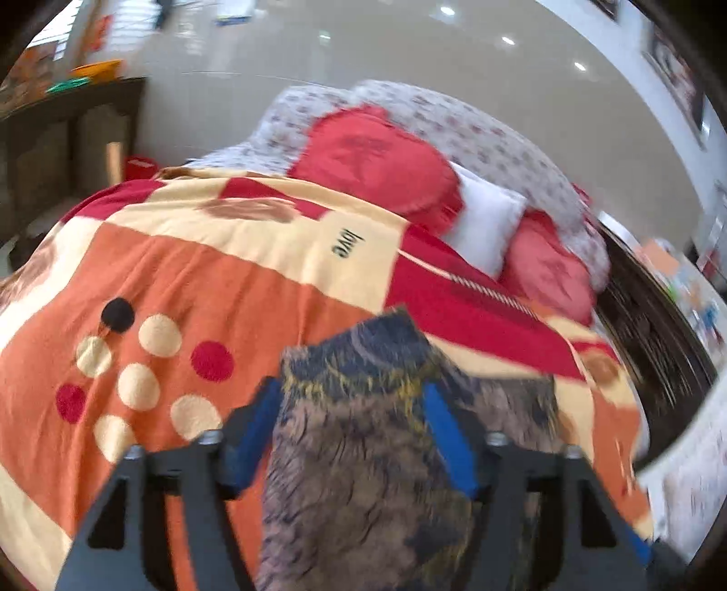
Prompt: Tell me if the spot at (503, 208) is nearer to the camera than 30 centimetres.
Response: no

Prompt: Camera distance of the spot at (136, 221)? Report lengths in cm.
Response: 23.7 centimetres

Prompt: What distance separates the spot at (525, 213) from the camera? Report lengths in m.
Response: 0.723 metres

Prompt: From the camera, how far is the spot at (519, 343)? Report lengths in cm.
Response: 31.2 centimetres

